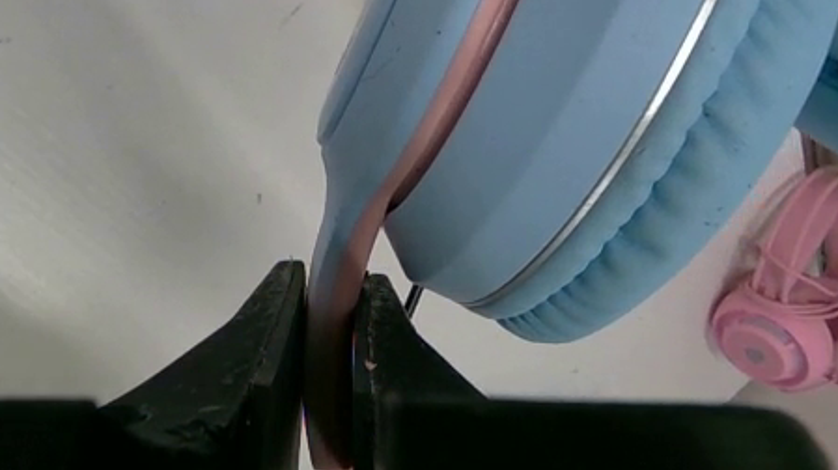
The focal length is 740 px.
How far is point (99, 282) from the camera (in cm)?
38.0
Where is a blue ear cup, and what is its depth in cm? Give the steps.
Position in the image: (646, 82)
Edge pixels: (517, 7), (788, 128)
Size in the image = √((788 - 517)² + (128 - 7)²) = 297 px
Actual size ≈ 3.9 cm
Distance from the camera = focal length × actual size / size in the image = 740 × 3.9 / 297 = 9.7 cm
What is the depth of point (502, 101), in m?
0.100
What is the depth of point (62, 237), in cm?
36.0
